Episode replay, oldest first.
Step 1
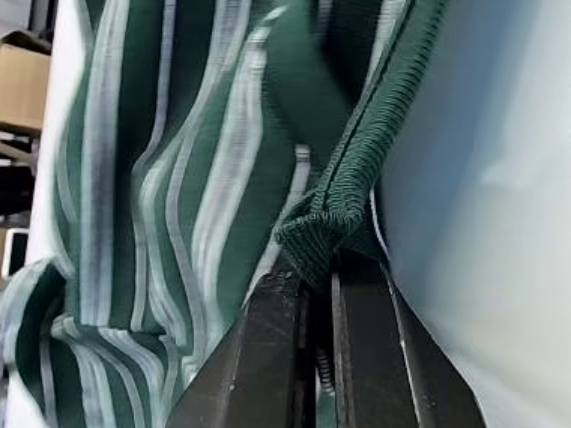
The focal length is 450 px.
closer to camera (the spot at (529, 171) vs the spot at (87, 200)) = the spot at (529, 171)
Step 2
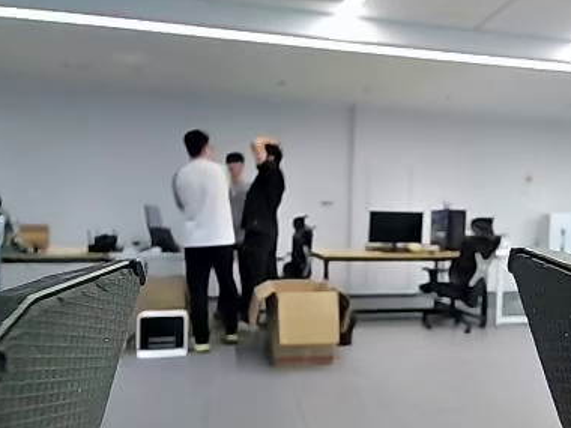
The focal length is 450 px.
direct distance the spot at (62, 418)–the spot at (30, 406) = 9 mm
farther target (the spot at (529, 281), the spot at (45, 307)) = the spot at (529, 281)
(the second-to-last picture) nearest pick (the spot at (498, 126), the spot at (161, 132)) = the spot at (498, 126)
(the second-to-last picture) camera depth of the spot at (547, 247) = 94 mm
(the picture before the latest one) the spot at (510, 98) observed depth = 105 mm
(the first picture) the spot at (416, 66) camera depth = 89 mm
